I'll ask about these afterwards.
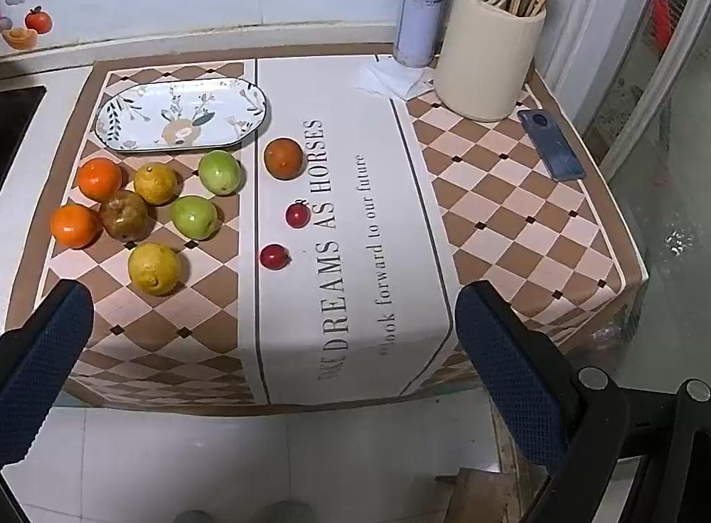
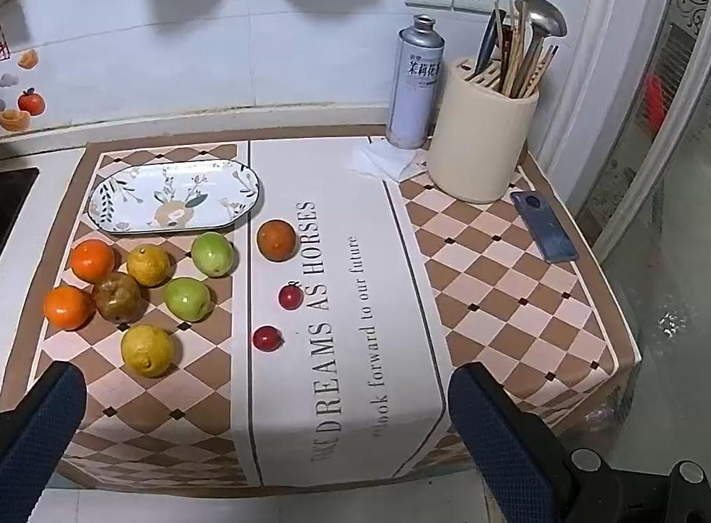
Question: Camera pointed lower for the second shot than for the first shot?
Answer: no

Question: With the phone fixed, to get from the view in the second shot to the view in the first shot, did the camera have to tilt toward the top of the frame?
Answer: no

